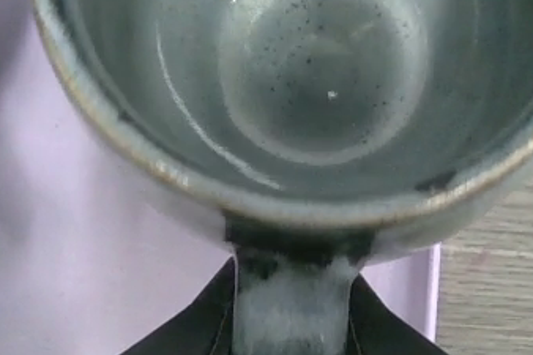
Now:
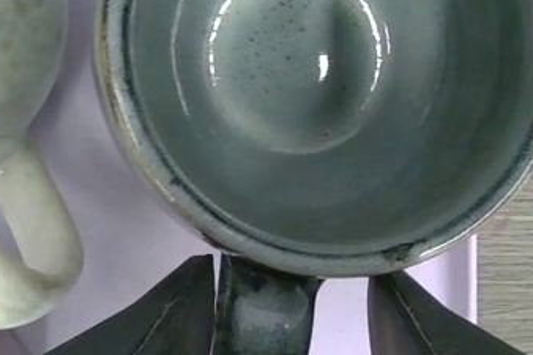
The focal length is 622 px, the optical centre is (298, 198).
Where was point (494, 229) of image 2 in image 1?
[471, 263]
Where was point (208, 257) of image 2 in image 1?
moved
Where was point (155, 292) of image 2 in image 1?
on the gripper
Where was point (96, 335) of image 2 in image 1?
on the gripper
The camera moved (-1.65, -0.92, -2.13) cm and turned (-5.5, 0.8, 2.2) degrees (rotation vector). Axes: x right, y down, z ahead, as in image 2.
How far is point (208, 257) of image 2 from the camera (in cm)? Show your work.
Match in image 1: it moved, so can't triangulate
Estimated depth ≈ 14.6 cm
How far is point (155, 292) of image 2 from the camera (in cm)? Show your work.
Match in image 1: it moves with the camera, so can't triangulate
Estimated depth ≈ 11.7 cm
